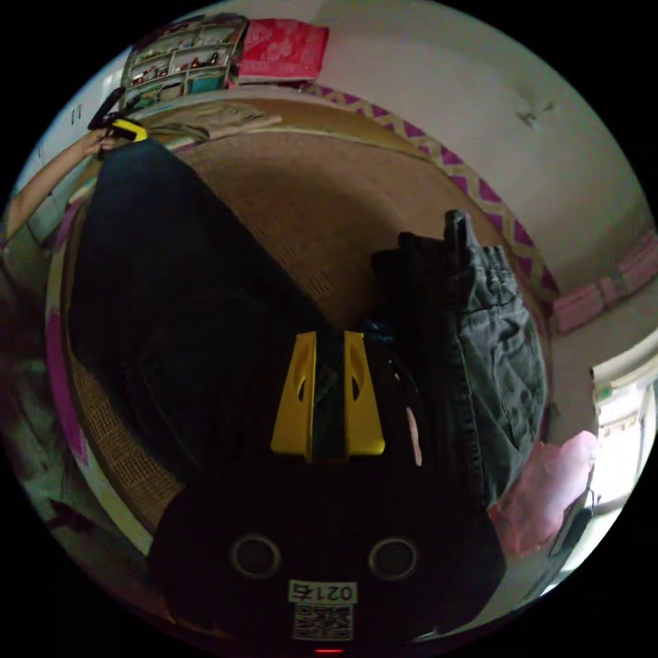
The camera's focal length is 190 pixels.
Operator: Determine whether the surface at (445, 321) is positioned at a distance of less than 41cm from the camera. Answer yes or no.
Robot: yes
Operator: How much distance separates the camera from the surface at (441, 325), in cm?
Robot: ~22.8cm
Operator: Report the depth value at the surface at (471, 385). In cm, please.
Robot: ~19.7cm
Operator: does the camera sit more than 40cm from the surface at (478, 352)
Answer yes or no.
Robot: no
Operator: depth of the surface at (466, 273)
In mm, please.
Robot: ~221mm
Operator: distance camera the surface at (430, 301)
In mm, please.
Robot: ~244mm
